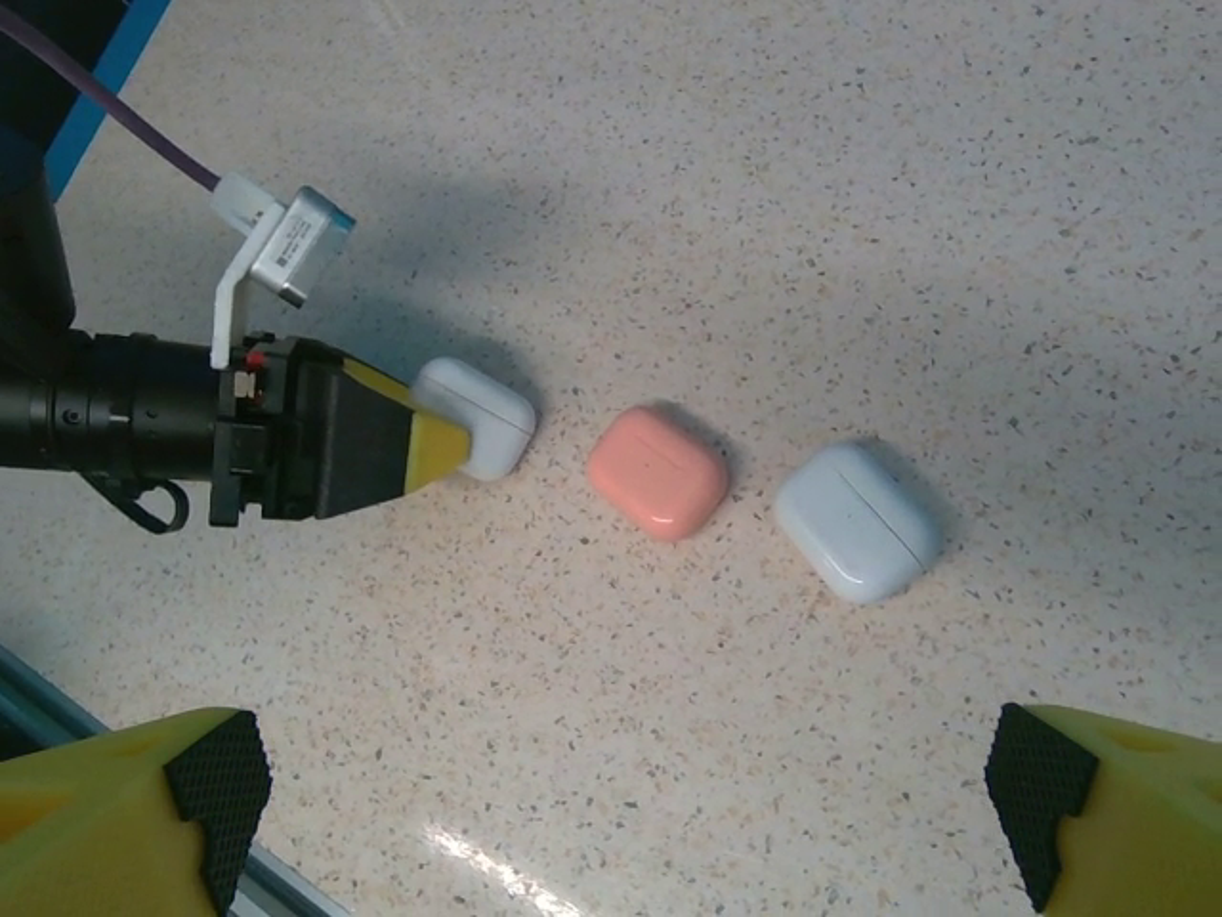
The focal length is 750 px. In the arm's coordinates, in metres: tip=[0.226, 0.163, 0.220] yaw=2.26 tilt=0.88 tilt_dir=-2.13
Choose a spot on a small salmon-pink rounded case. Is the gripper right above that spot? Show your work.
Small salmon-pink rounded case: at (655, 472)
Spot straight below the gripper: (823, 744)
Gap right in the picture ~ -0.054 m
Gap up in the picture ~ 0.107 m
Picture right, in the arm's axes = (cos(yaw), sin(yaw)) = (cos(2.26), sin(2.26)) = (-0.636, 0.772)
Picture up, in the arm's axes = (-sin(yaw), cos(yaw)) = (-0.772, -0.636)
Move = gap right * picture right + gap up * picture up = -0.054 * (-0.636, 0.772) + 0.107 * (-0.772, -0.636) = (-0.048, -0.110) m
Goal = tip + move = (0.226, 0.163) + (-0.048, -0.110) = (0.178, 0.053) m
Distance to move = sqrt((-0.048)**2 + (-0.110)**2) = 0.120 m
Lined up (within 0.02 m)? 0.120 >= 0.02, so no
